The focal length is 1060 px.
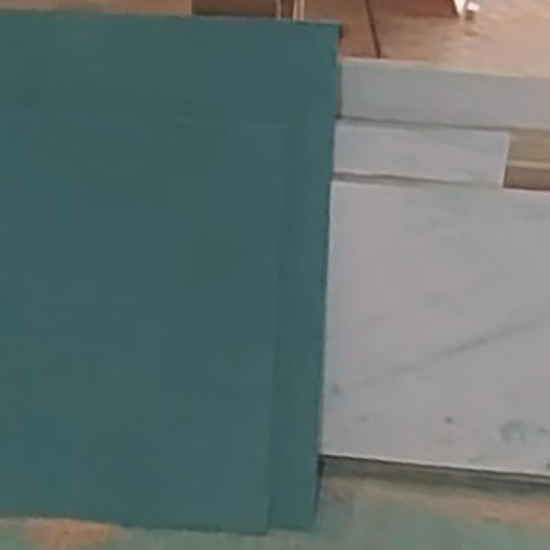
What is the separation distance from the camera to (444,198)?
1.25 meters

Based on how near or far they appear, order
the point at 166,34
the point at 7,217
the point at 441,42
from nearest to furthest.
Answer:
the point at 166,34, the point at 7,217, the point at 441,42

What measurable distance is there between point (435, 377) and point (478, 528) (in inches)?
8.85

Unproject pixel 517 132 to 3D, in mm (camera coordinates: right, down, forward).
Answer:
(281, -166, 1242)

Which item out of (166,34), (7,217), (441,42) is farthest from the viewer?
(441,42)

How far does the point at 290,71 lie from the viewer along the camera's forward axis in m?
1.18

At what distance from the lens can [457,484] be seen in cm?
143.6

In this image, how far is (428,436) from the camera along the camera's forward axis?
1.38 meters

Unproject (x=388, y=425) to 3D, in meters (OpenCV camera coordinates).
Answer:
(0.143, 0.189, 1.373)

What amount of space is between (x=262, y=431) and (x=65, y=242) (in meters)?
0.35

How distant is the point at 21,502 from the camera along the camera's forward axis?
139.3 cm

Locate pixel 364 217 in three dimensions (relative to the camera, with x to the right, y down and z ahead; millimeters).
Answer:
(106, -68, 1268)

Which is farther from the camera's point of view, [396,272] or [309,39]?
[396,272]

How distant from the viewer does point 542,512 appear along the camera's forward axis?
143.0 cm

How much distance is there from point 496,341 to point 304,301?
0.24 meters

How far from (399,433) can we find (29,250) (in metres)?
0.52

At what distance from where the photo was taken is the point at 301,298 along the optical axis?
1331 mm

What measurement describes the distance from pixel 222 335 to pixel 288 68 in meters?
0.36

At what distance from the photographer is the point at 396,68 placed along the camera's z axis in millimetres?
1220

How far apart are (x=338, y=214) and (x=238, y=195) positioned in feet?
0.40

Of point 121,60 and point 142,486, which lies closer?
point 121,60

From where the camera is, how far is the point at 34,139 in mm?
1235

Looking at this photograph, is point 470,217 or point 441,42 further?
point 441,42
